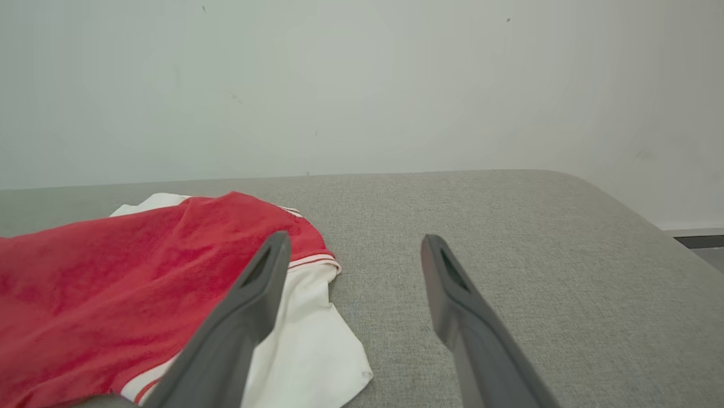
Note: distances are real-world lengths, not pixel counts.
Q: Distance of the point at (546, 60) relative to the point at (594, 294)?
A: 0.536 m
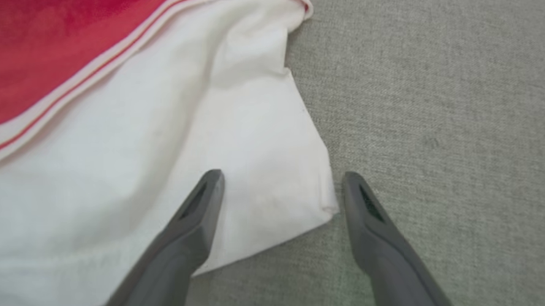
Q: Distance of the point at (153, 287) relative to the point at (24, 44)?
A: 0.108 m
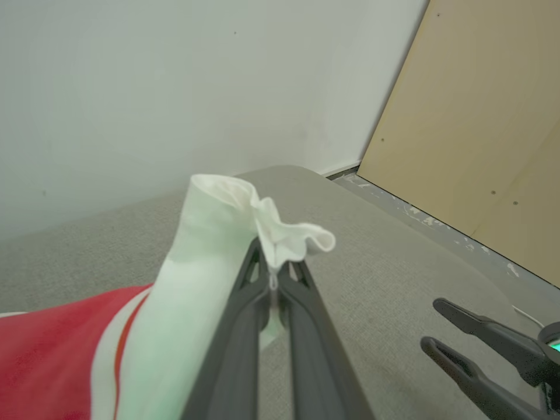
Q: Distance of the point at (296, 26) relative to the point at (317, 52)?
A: 0.121 m
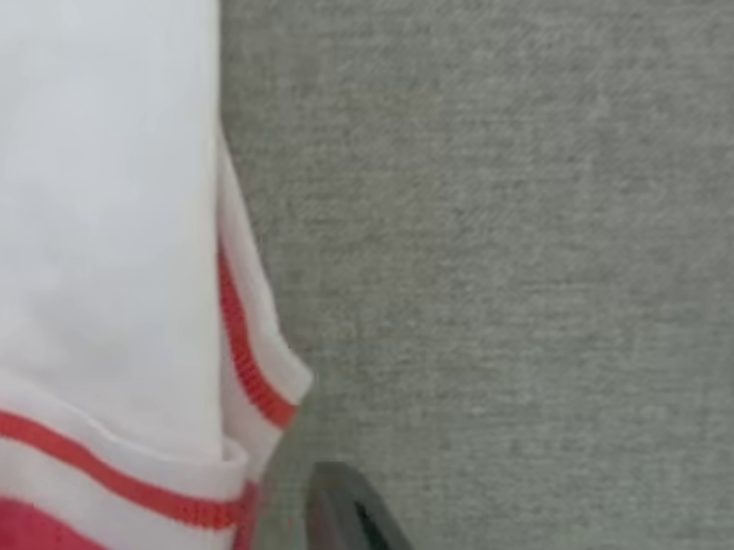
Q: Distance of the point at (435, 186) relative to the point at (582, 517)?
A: 0.048 m
